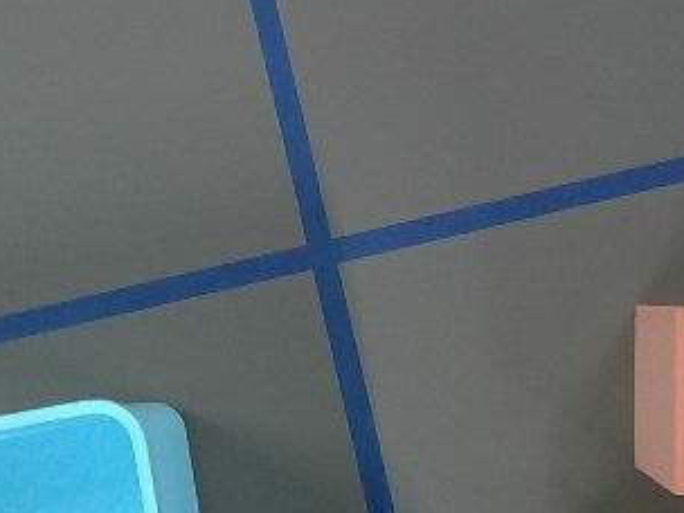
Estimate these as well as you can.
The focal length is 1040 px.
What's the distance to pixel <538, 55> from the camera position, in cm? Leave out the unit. 40.9
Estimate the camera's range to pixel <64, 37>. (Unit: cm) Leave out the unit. 41.7
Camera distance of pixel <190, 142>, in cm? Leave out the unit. 41.4
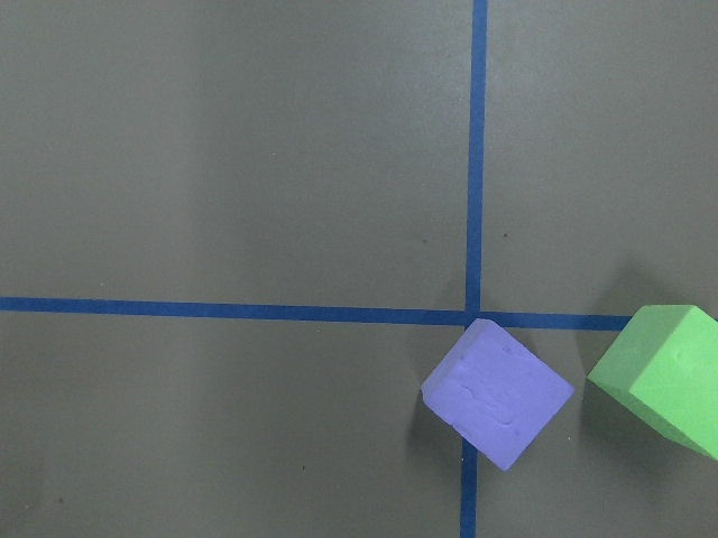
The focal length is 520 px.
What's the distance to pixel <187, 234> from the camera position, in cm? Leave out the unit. 36.9
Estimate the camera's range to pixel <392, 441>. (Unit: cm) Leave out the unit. 34.8
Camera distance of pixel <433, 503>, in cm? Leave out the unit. 34.3
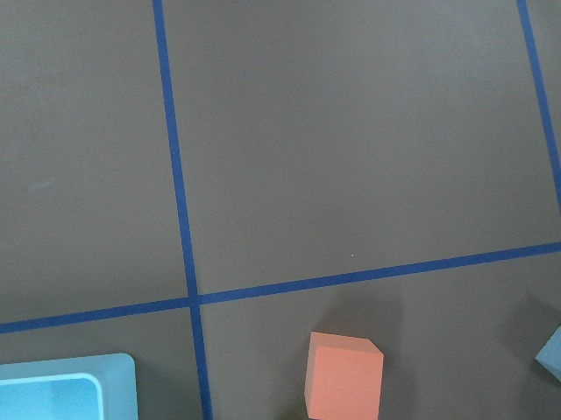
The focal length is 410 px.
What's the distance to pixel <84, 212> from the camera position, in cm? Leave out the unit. 42.1
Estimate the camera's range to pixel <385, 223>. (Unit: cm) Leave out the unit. 42.6
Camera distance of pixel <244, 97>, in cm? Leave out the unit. 43.3
